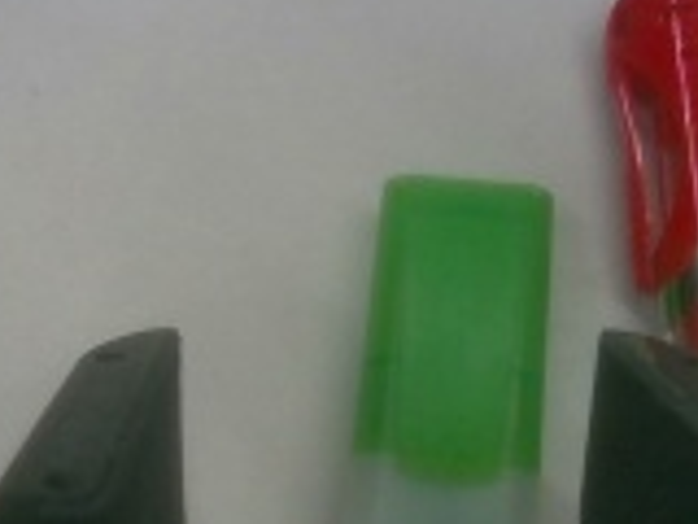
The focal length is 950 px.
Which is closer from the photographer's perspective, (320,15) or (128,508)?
(128,508)

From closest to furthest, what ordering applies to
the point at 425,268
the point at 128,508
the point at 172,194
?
1. the point at 128,508
2. the point at 425,268
3. the point at 172,194

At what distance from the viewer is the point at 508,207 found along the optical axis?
0.424ft

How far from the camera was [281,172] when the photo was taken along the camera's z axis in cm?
14.7

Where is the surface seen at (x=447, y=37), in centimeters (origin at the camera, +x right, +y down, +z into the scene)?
(1.5, -3.6, 15.6)

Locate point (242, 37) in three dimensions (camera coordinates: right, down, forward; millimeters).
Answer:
(-18, -36, 157)

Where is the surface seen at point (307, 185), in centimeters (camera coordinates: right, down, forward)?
(-0.7, -1.1, 14.6)

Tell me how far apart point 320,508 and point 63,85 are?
0.263 feet

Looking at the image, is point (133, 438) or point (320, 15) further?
point (320, 15)

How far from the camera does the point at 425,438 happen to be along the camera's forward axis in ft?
0.384

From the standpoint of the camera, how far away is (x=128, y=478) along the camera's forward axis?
0.073m

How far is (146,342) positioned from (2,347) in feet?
0.178

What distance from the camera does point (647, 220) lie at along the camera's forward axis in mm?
136

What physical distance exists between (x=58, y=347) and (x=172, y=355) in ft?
0.164

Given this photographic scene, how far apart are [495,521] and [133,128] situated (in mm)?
83

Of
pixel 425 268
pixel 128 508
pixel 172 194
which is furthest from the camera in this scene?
pixel 172 194

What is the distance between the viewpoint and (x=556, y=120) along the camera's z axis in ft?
0.490

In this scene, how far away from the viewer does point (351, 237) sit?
143mm

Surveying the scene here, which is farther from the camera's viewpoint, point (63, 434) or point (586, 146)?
point (586, 146)

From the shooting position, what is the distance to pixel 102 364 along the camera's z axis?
89 millimetres

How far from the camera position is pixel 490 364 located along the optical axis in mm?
120

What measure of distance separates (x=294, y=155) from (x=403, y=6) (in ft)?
0.104

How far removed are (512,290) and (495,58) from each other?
0.152 feet
